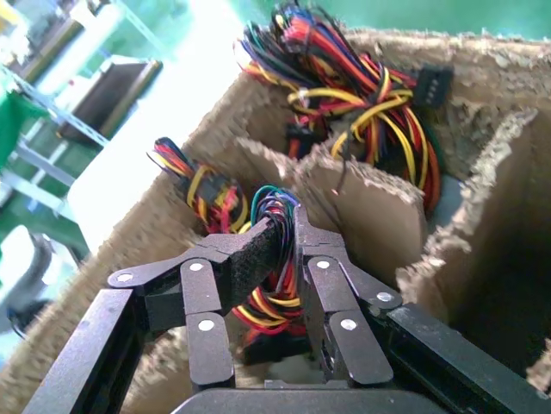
### Report the depth difference of the spot at (296,64) with respect to the spot at (516,109). [mm] Leave out the unit.
47

### Which one is closer to the lens, the spot at (281,166) or the spot at (62,231), in this image?
spot at (281,166)

### does the spot at (174,90) sit closer to the lens than the spot at (448,240) does
True or false?
false

